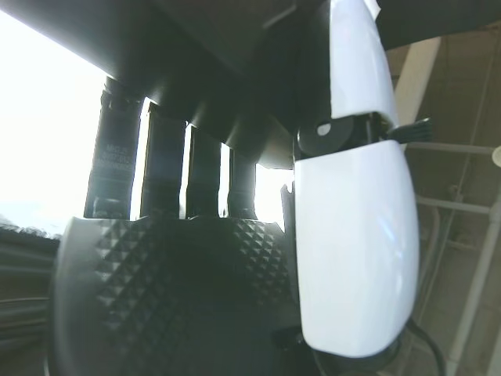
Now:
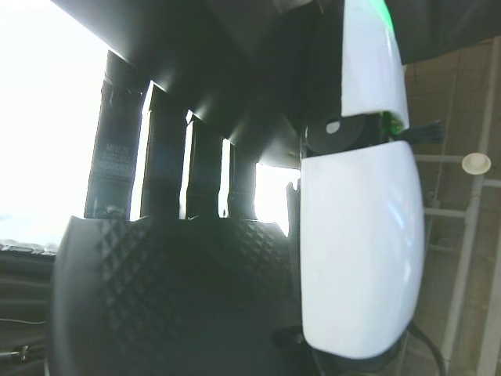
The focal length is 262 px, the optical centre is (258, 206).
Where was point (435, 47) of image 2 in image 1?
[478, 15]
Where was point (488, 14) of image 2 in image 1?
out of view
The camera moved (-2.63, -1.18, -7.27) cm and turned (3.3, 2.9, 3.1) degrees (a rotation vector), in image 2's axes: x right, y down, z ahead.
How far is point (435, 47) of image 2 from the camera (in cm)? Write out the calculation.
Match in image 1: (478, 15)
Lens distortion: too large to triangulate
Depth by eye: about 94.9 cm
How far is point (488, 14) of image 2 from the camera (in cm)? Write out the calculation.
Match in image 1: out of view, so can't triangulate
Depth by eye: about 79.6 cm
